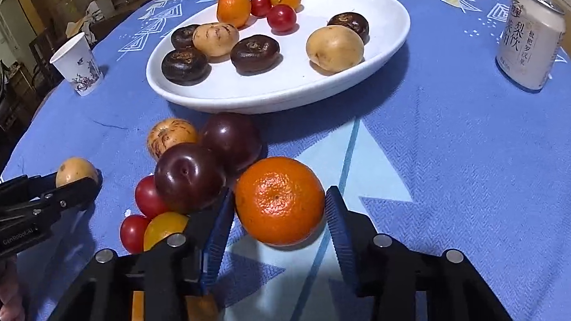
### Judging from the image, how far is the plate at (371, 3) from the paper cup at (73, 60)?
40.2 centimeters.

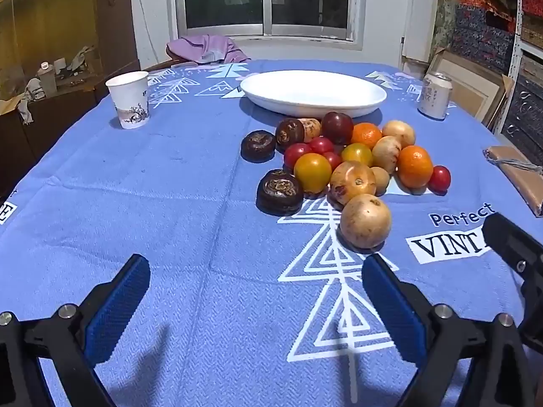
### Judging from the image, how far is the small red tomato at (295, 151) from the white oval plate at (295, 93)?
24.8 centimeters.

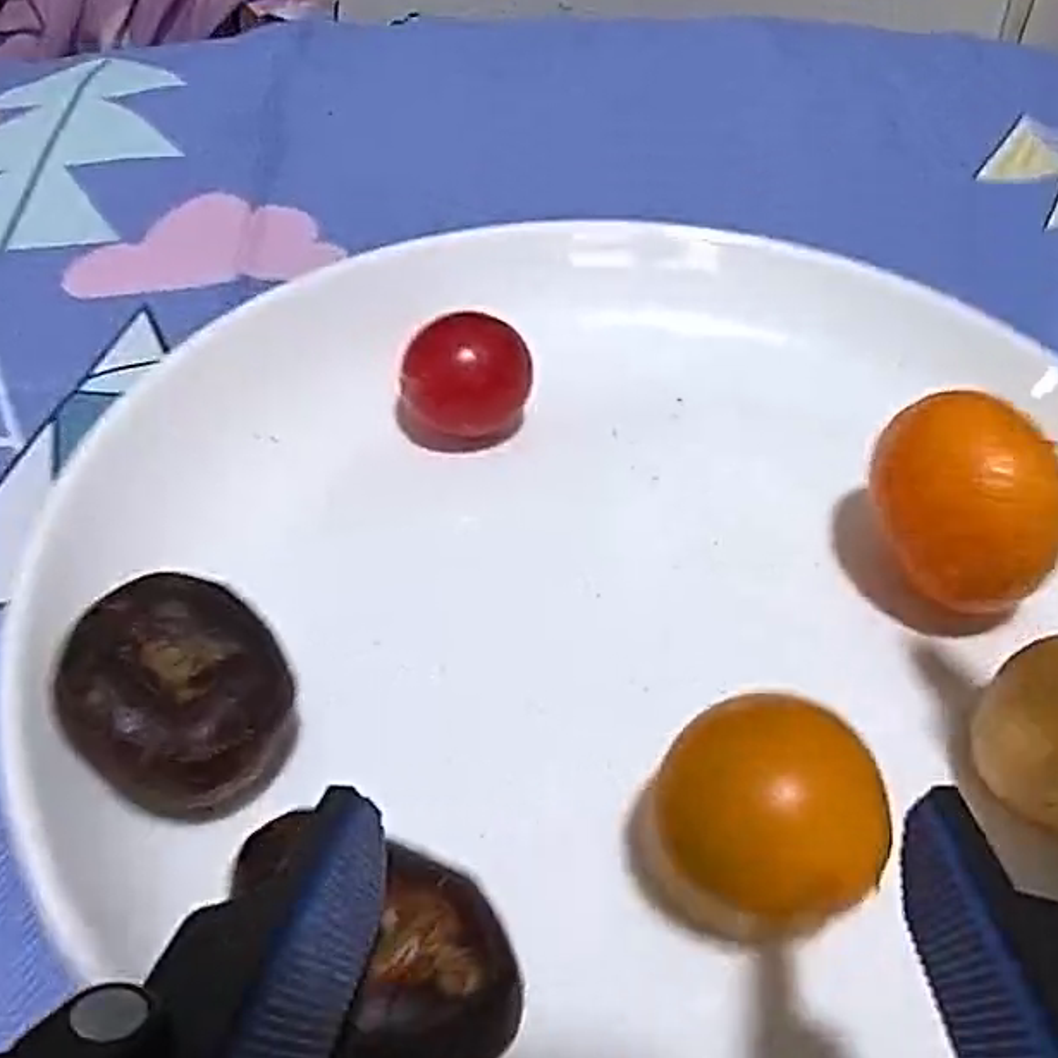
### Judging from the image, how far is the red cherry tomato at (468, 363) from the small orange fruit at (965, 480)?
11.1 centimeters.

